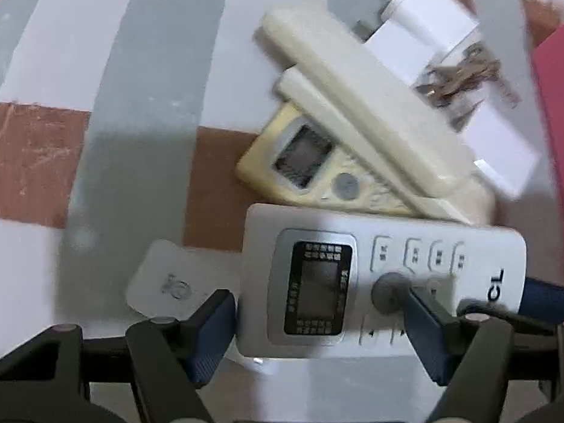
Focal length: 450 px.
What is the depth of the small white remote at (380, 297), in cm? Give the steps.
Physical span ~ 5.0 cm
Edge pixels: (376, 355), (388, 216)
Apparent span = sqrt((388 - 376)**2 + (355 - 216)**2) = 140 px
Depth = focal length * physical span / apparent span = 450 * 5.0 / 140 = 16.1 cm
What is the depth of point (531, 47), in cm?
36.0
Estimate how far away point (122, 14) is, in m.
0.255
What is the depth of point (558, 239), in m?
0.301
